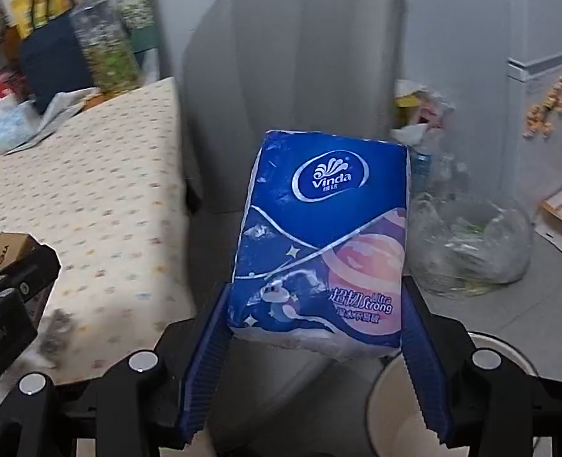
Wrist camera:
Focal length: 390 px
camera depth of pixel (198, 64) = 674mm.
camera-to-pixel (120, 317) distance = 265mm.
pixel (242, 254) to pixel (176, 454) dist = 158mm.
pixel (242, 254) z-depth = 120mm.
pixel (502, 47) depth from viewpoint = 734mm.
